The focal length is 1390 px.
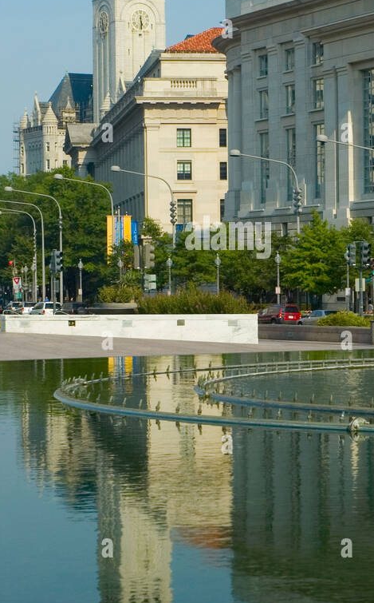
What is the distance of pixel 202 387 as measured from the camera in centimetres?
2699

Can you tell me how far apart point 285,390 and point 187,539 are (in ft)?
48.0

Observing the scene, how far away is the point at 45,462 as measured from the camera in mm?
16706

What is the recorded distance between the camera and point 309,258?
74.3 metres

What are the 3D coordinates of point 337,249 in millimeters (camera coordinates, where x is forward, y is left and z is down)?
(74192, -8072, -2775)

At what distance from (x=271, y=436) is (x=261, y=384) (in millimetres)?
9094

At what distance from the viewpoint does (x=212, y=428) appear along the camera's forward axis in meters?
20.4

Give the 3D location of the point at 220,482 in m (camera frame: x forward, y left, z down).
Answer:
(14.68, -0.35, 1.91)

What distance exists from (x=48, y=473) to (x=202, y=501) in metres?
2.82

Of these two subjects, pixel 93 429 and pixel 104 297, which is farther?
pixel 104 297

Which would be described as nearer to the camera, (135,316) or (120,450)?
(120,450)

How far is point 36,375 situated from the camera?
34353 mm

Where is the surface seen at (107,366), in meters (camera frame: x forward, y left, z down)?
(37.75, 2.16, 1.77)

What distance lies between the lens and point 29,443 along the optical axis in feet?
61.2

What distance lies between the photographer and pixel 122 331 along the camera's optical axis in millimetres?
56292

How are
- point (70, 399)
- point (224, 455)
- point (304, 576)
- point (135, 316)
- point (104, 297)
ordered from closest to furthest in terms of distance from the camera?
point (304, 576) → point (224, 455) → point (70, 399) → point (135, 316) → point (104, 297)

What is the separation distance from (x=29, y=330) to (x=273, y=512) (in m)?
46.7

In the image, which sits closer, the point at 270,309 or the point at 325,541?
the point at 325,541

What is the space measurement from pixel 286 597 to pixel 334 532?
249 cm

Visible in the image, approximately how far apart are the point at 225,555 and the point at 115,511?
2.28 meters

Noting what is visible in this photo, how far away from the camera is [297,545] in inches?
439

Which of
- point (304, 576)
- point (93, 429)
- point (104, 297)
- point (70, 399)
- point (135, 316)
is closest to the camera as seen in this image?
point (304, 576)

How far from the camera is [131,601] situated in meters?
9.27
